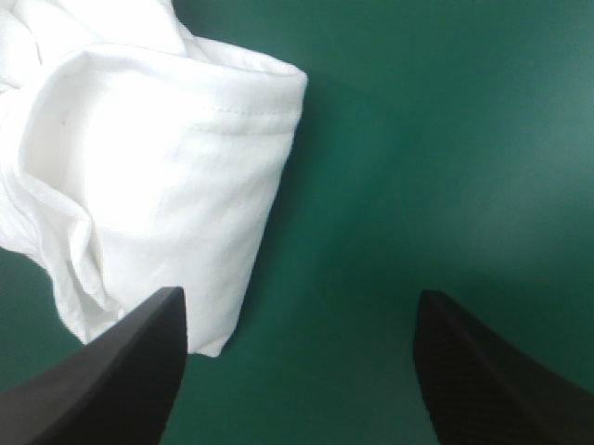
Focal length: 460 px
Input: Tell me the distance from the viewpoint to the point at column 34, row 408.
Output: ~6.7 centimeters
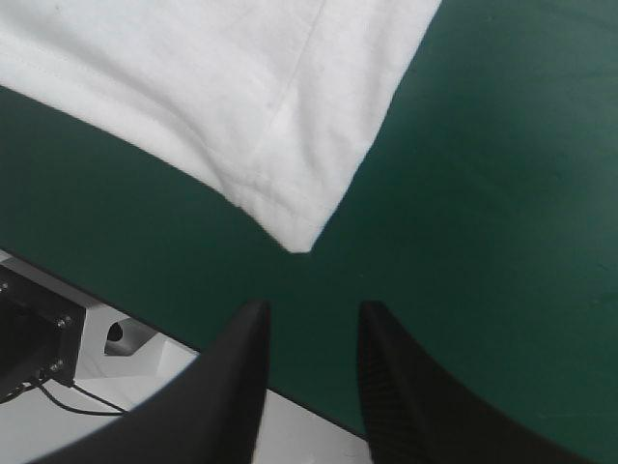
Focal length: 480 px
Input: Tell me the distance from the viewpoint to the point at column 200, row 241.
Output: ~19.1 centimeters
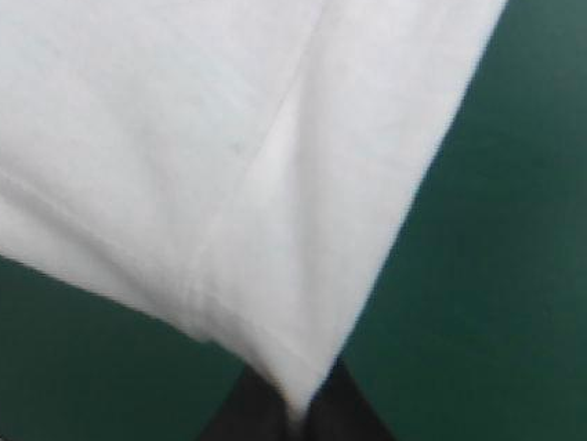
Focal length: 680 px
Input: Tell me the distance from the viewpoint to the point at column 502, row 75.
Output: ~16.4 centimeters
